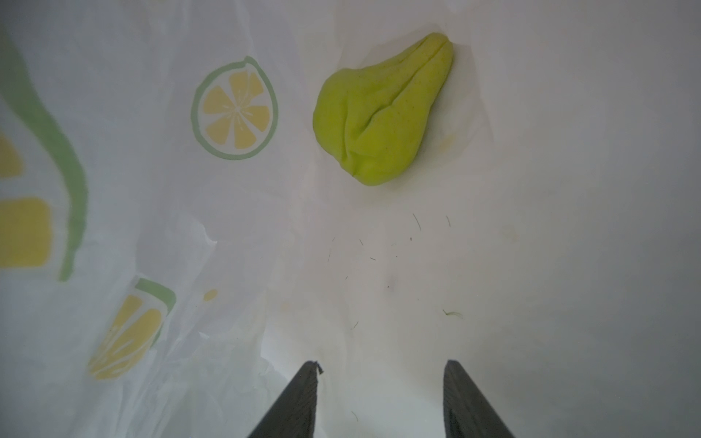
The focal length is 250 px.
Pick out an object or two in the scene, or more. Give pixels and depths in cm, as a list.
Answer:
- yellow-green fake fruit (382, 110): 11.4 cm

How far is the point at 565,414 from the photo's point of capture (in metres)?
0.081

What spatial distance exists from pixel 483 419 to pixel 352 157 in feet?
0.341

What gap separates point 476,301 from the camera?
0.347 ft

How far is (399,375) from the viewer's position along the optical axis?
0.453 feet

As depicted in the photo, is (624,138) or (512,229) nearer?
(624,138)

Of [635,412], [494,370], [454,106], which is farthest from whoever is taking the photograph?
[454,106]

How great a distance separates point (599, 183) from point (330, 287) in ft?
0.562

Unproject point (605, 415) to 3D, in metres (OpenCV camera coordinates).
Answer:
(0.074, 0.055, 0.074)

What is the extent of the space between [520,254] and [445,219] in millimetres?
35

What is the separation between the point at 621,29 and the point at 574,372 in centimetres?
10.3

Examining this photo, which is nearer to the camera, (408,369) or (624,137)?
(624,137)

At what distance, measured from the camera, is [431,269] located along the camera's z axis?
0.412ft

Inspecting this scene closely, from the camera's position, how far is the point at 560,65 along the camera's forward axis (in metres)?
0.087

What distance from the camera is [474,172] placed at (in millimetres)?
111

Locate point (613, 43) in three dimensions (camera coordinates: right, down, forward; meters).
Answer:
(0.079, -0.052, 0.077)

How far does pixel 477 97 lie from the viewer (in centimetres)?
11.2

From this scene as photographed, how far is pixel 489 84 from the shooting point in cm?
10.8
